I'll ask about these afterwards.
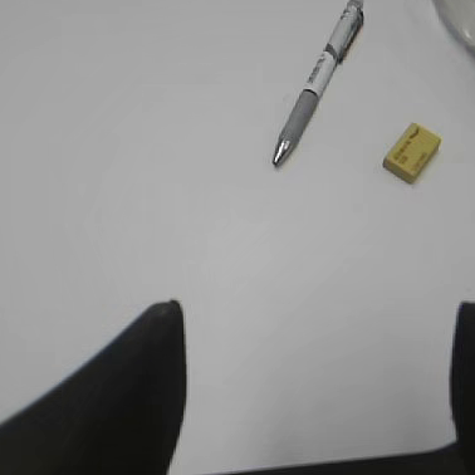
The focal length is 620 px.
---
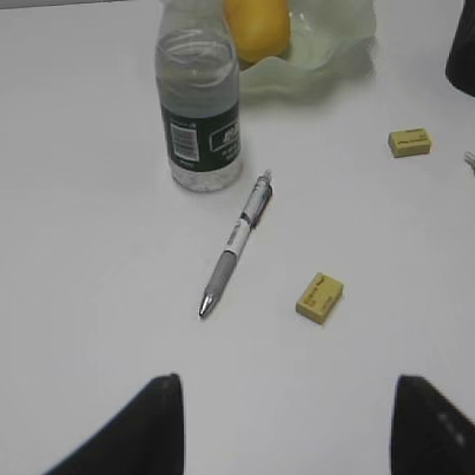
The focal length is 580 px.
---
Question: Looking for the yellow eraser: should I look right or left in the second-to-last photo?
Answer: Right

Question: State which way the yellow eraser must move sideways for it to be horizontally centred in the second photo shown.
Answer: Left

